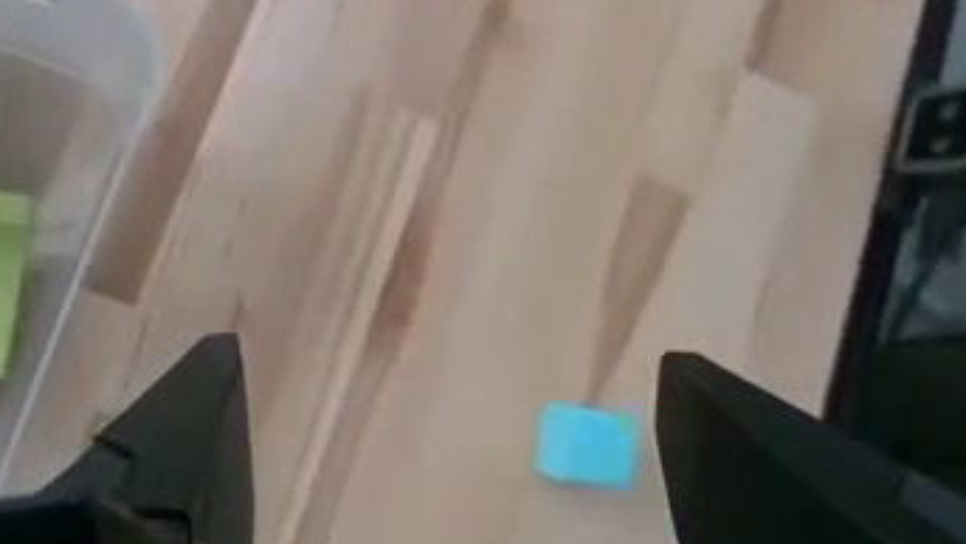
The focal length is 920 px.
1. Do you know how wide the small teal cube at (x=587, y=455) is? (in inches) Tell me briefly.
The small teal cube at (x=587, y=455): about 1.2in.
2. what depth is the small teal cube at (x=587, y=455) at
(in inches) Tell me briefly.
Depth: 14.9in.
